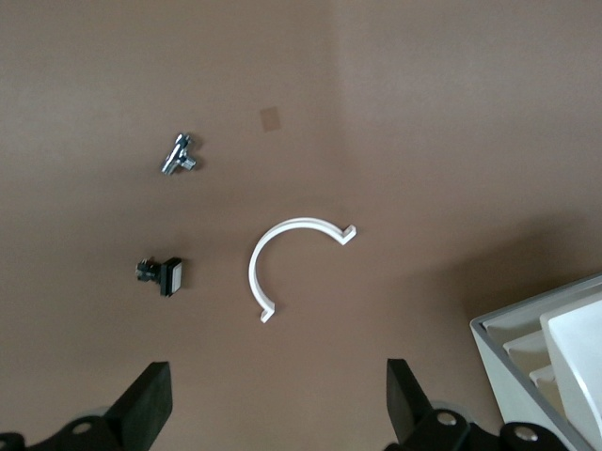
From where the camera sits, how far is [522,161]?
51.4cm

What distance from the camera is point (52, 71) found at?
465 mm

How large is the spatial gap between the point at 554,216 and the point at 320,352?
1.367ft

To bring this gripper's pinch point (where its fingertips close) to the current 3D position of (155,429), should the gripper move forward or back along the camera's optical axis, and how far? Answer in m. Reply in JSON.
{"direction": "back", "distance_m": 0.031}

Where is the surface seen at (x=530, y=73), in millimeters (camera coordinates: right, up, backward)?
(301, 208, -480)

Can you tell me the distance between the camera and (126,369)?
59.9 cm

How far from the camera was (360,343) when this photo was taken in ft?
1.96

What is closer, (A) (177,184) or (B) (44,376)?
(A) (177,184)

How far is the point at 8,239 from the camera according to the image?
52.9 centimetres

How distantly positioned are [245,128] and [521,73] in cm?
37.4

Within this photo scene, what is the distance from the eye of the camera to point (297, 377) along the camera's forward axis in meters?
0.61

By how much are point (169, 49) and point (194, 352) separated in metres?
0.45

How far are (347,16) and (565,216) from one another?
1.401 feet

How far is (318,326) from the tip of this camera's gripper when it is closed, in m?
0.43

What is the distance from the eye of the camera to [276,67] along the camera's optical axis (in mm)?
470

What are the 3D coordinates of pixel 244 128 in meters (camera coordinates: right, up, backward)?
(-0.081, 0.137, -0.492)

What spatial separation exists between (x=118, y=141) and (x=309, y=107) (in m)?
0.26

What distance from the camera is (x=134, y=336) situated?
58.2 centimetres

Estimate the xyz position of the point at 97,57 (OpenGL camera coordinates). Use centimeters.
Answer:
(-26.4, 22.0, -46.2)

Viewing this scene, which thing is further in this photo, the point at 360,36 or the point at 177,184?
the point at 177,184

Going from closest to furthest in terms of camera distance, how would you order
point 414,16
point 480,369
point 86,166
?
point 414,16 → point 86,166 → point 480,369

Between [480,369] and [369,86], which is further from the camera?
[480,369]

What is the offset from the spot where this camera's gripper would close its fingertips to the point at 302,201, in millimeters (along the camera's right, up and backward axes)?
(8, 103, -359)

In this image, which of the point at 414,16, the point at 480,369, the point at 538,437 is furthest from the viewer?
the point at 480,369

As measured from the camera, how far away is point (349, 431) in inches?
25.57

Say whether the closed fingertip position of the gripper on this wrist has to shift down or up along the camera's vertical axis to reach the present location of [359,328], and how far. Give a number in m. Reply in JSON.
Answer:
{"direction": "down", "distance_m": 0.097}

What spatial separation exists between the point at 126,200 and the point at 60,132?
121mm
